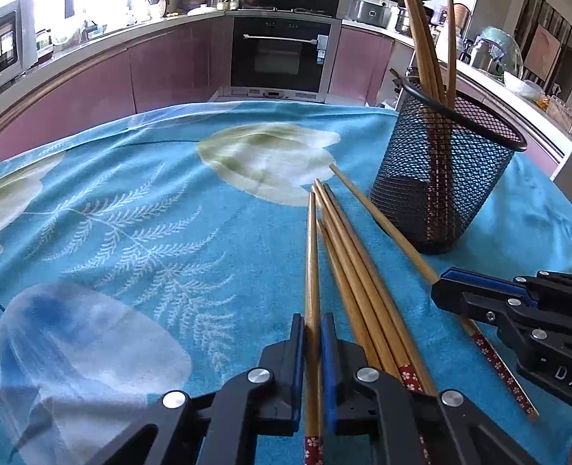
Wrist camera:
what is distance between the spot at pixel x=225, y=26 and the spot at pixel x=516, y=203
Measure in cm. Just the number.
228.9
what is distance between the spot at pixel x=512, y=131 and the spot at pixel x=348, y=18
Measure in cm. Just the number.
254.5
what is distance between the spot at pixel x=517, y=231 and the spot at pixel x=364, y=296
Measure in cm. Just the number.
20.4
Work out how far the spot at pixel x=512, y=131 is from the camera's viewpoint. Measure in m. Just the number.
0.130
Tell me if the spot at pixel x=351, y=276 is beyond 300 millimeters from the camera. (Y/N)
N.
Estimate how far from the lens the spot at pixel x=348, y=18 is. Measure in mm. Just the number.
1843
